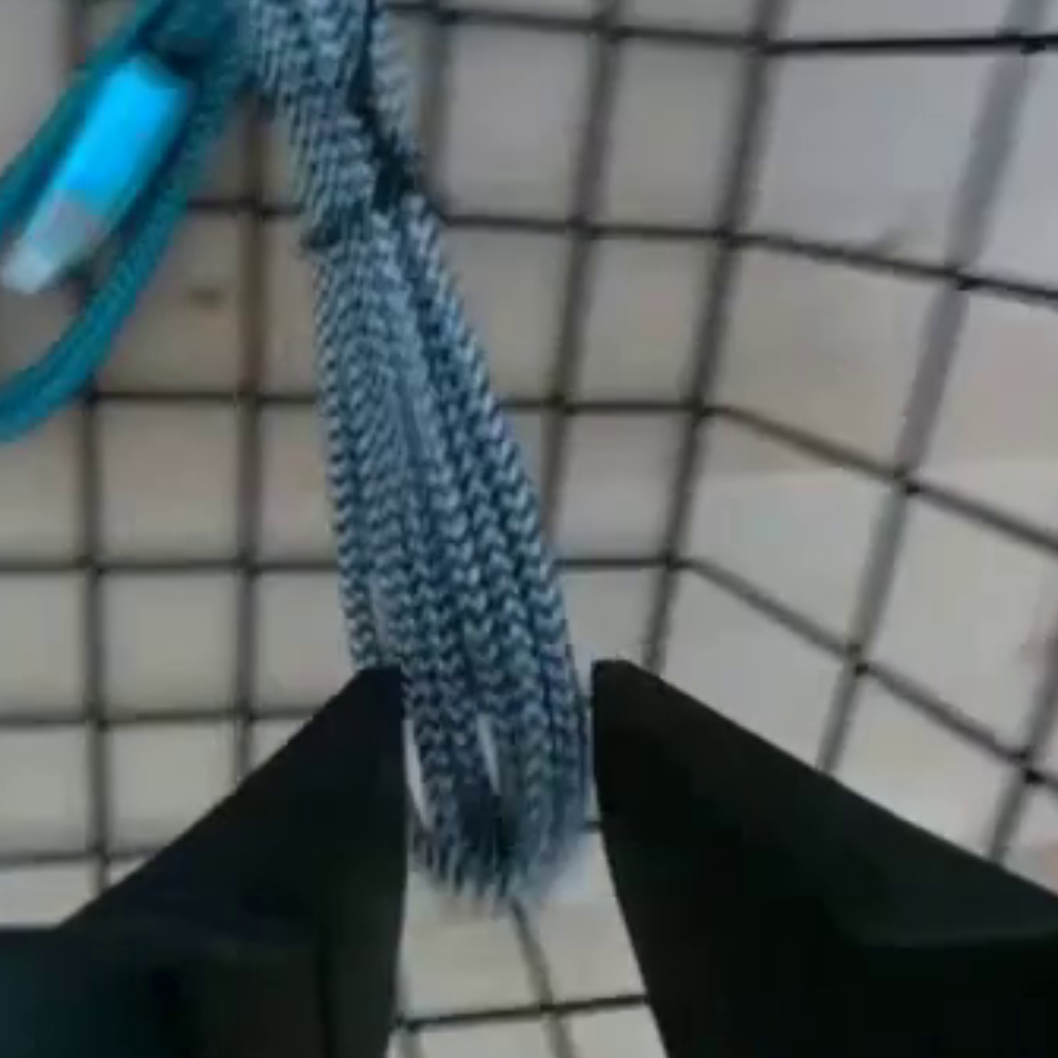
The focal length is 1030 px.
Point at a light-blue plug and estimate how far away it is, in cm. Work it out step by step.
Location: (80, 184)
Opposite edges: (36, 291), (162, 68)
Span in the image = √((162 - 36)² + (291 - 68)²) = 256 px
Physical span ≈ 3.3 cm
Depth = focal length × physical span / span in the image = 1030 × 3.3 / 256 = 13.3 cm
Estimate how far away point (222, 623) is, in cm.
16.7
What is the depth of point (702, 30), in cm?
14.5
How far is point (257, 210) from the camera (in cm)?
14.3
